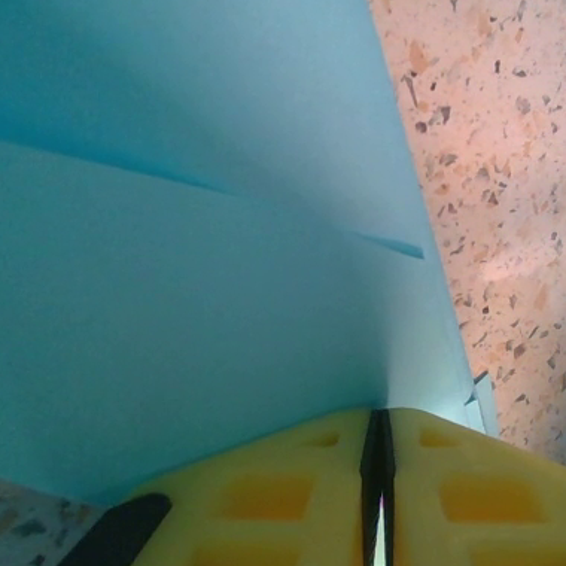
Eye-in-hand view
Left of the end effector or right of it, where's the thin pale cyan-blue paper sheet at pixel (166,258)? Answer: left
